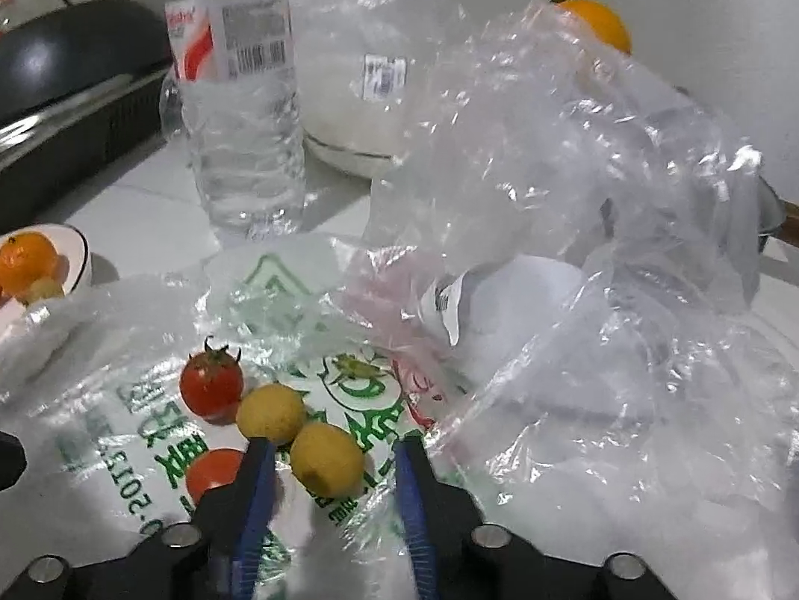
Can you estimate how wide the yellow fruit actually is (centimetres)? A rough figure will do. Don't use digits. Three centimetres.
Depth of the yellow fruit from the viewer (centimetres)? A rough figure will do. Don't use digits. Fifteen centimetres.
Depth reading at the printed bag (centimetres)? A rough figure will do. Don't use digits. Nineteen centimetres.
